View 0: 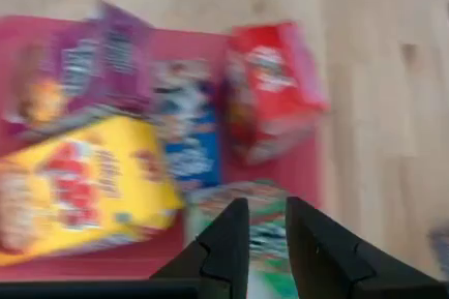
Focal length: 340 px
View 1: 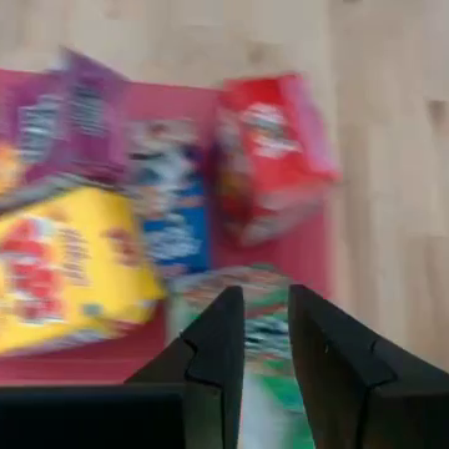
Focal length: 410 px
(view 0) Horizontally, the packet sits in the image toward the left.
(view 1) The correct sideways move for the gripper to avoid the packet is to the right.
